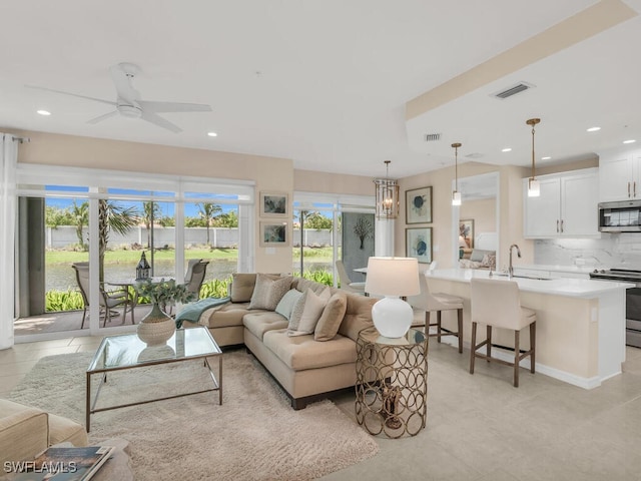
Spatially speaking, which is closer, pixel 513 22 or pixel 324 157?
pixel 513 22

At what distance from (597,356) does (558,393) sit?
59 cm

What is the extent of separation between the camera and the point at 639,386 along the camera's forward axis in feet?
10.1

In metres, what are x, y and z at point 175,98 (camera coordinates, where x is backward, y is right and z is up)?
(-3.46, -1.51, 1.47)

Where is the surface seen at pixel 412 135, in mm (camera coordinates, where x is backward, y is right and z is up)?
(-3971, 1093, 1248)

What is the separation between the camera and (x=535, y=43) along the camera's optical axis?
7.61ft

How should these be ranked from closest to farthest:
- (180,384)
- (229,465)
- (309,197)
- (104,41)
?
(229,465)
(104,41)
(180,384)
(309,197)

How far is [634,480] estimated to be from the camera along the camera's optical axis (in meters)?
1.88

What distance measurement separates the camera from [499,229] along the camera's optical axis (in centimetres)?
565

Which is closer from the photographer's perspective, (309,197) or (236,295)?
(236,295)

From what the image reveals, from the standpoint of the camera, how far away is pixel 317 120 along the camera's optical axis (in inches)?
162

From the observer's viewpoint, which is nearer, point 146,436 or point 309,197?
point 146,436

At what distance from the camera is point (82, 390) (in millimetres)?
2977

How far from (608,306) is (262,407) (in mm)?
3380

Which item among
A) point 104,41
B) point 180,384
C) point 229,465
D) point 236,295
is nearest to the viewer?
point 229,465

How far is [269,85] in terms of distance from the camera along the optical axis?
3.16m

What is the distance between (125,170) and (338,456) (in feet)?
15.6

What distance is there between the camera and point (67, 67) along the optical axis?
2816 mm

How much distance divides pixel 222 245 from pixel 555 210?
17.8 feet

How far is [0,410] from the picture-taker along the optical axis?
156cm

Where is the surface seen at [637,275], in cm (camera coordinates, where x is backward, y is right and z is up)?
(-433, 412, -45)

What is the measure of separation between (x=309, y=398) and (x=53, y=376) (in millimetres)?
2615

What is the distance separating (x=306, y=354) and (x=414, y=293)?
3.16 feet
